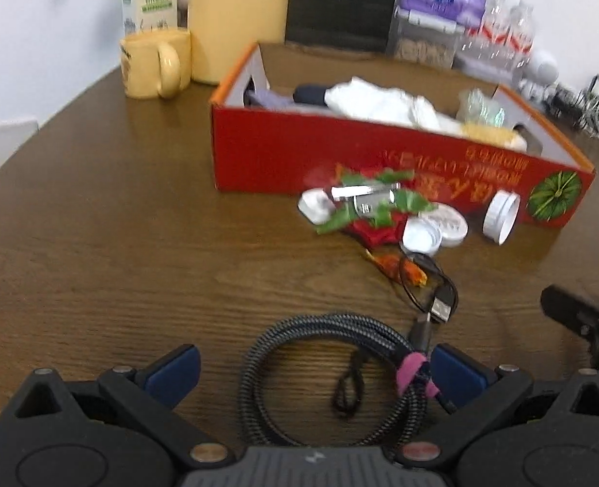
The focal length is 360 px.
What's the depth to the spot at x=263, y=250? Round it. 9 inches.
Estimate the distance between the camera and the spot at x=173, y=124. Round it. 14 inches.
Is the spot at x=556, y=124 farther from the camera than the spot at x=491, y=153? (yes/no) Yes.
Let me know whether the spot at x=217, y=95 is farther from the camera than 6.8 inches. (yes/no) Yes.
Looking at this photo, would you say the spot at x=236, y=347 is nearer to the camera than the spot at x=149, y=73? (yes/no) Yes.
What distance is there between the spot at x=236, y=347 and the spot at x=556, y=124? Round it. 29 inches.
